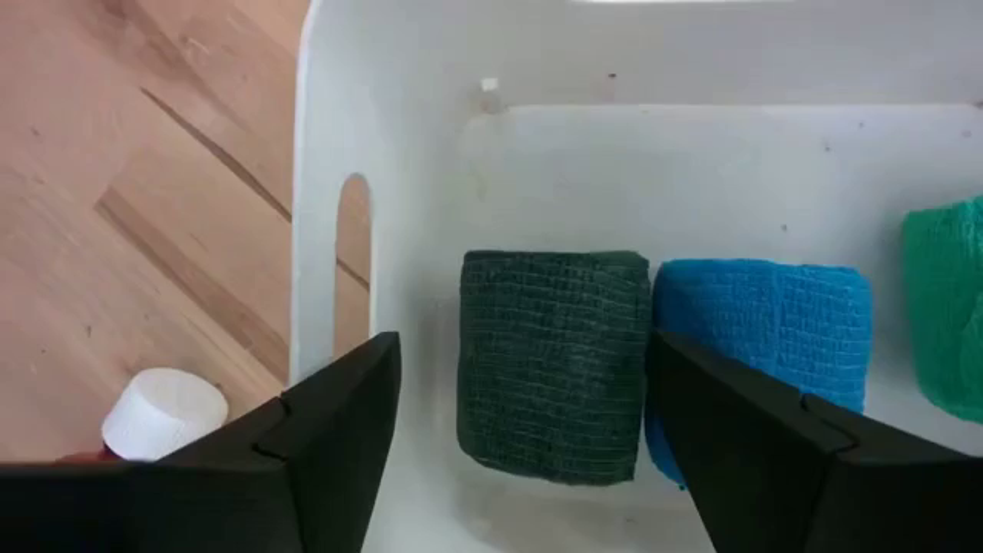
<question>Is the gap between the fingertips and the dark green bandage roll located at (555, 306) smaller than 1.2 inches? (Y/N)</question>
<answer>Y</answer>
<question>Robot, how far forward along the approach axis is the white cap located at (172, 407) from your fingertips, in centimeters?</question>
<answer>3</answer>
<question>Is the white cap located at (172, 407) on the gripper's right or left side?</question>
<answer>left</answer>
